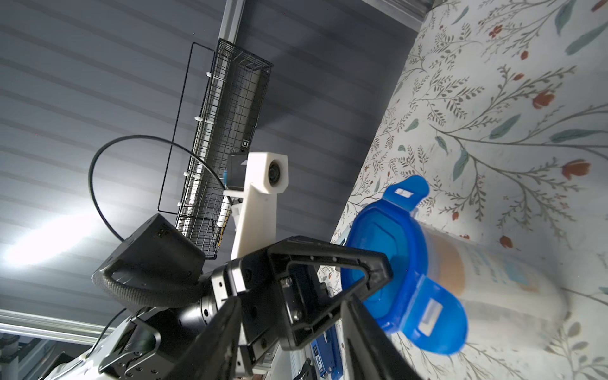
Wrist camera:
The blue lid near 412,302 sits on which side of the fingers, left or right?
Right
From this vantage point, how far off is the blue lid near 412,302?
11.9 centimeters
